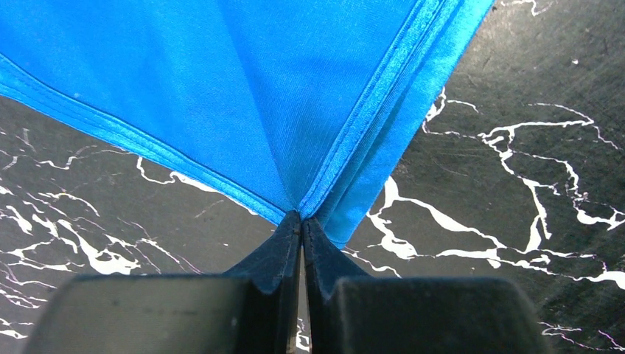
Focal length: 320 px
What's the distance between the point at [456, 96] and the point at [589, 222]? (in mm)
~90 millimetres
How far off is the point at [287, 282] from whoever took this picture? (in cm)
~7.4 centimetres
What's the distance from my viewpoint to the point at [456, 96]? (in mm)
~131 millimetres
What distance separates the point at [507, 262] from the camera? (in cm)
~16.4 centimetres
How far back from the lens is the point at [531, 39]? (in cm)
~11.8 centimetres
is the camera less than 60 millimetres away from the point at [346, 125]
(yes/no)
No
